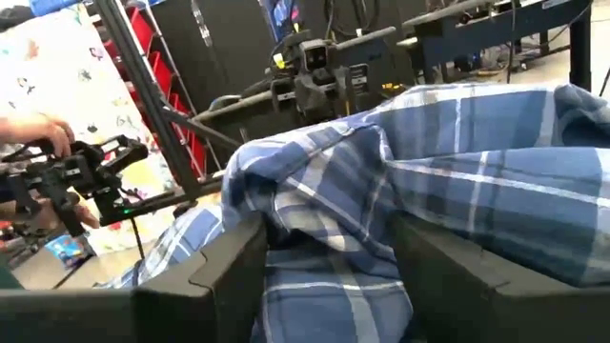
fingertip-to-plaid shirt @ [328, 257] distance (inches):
0.5
